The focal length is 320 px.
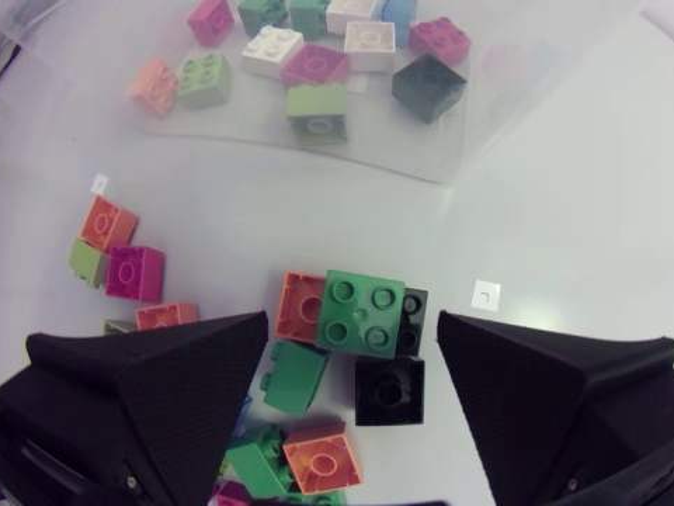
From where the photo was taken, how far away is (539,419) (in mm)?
49

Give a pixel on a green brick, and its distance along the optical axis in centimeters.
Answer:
[362, 312], 12.3 centimeters

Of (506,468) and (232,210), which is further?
(232,210)

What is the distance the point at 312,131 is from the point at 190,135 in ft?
0.330

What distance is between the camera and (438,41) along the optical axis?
6.5cm

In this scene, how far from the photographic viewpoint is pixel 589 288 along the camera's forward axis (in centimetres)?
15.2

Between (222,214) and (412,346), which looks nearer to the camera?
(412,346)

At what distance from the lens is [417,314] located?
0.140 metres

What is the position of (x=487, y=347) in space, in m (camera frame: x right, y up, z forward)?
(0.038, -0.025, 0.073)

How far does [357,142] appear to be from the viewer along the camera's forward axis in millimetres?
147

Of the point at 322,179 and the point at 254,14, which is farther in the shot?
the point at 322,179

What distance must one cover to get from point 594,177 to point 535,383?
7.59 inches

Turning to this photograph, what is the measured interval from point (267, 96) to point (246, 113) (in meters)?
0.026

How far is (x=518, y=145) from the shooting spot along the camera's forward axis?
0.172 metres

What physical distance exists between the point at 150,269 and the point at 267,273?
7.0cm

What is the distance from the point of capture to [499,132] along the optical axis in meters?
0.102

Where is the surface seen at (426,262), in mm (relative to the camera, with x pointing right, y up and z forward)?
(47, -5, 165)

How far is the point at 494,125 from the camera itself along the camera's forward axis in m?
0.097
